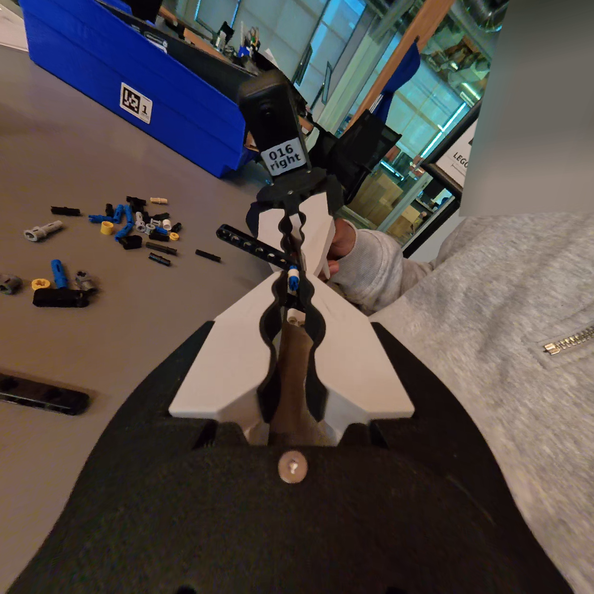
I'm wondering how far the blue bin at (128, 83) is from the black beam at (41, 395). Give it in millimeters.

402 mm

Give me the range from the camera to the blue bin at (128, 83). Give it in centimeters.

32.5 cm

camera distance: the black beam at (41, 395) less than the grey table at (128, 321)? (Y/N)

Y

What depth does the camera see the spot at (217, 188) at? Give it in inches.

14.4 in

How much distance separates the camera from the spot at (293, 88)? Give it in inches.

53.7 in

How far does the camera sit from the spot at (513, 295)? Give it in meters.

0.187 m

